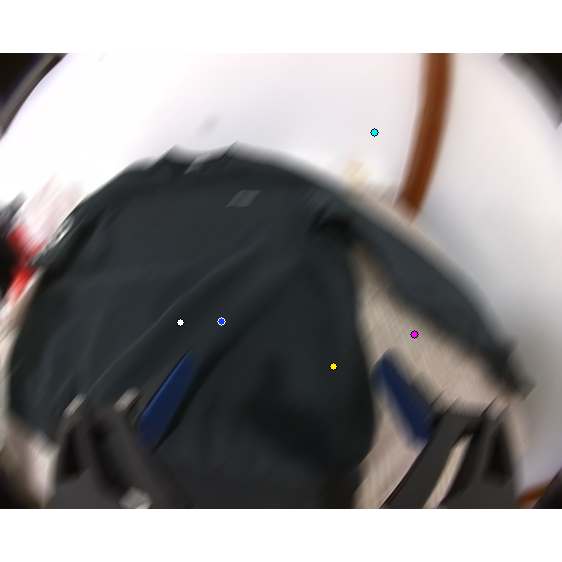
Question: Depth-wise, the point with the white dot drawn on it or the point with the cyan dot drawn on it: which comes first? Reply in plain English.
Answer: The point with the white dot drawn on it is in front.

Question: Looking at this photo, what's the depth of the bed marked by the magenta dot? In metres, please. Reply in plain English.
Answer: Roughly 0.194 m.

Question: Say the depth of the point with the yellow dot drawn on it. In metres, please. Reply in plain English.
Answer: I'd say 0.158 m.

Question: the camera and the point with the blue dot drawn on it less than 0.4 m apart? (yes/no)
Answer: Yes

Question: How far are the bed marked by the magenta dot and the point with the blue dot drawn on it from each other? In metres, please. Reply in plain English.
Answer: ~0.192 m

